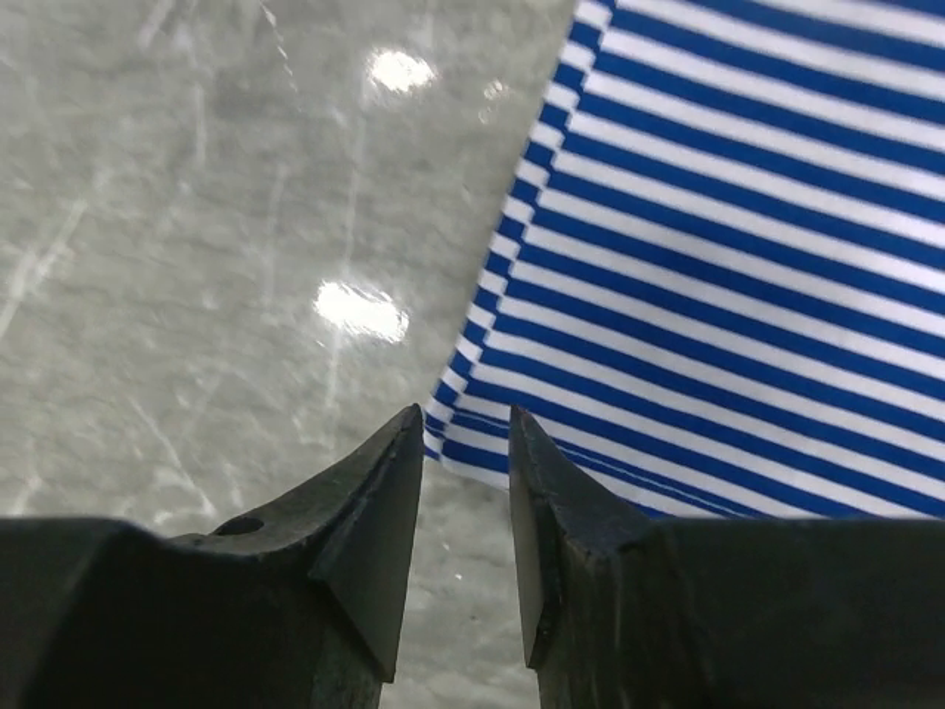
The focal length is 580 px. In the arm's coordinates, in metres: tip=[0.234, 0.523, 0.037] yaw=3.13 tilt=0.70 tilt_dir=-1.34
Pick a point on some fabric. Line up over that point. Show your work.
Fabric: pixel (710, 299)
Where the gripper would land: (477, 405)
Offset right in the image ≈ 0.061 m
Offset up in the image ≈ 0.032 m
Image right, in the arm's axes = (cos(yaw), sin(yaw)) = (cos(3.13), sin(3.13)) = (-1.000, 0.012)
Image up, in the arm's axes = (-sin(yaw), cos(yaw)) = (-0.012, -1.000)
Move = offset right · image right + offset up · image up = 0.061 · (-1.000, 0.012) + 0.032 · (-0.012, -1.000) = (-0.061, -0.031) m
Goal = tip + move = (0.234, 0.523) + (-0.061, -0.031) = (0.173, 0.492) m
Distance to move = √((-0.061)² + (-0.031)²) = 0.068 m
Lined up before moving (within 0.02 m)? 0.068 ≥ 0.02, so no
